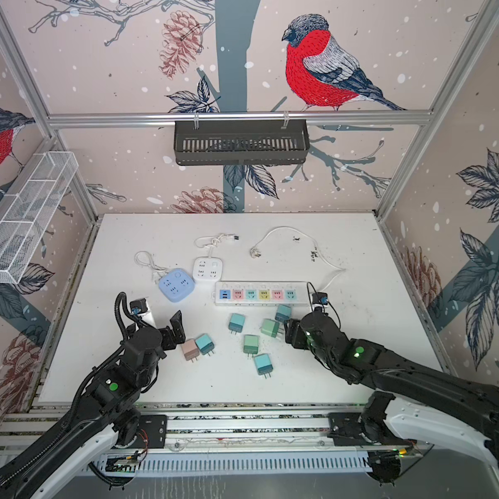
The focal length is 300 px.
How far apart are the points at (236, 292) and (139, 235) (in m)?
0.460
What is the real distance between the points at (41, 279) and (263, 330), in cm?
70.7
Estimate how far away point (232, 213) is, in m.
1.277
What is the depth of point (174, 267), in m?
1.077
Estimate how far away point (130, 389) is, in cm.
58.7
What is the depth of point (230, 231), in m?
1.168
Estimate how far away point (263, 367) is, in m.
0.827
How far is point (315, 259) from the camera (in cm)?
108.9
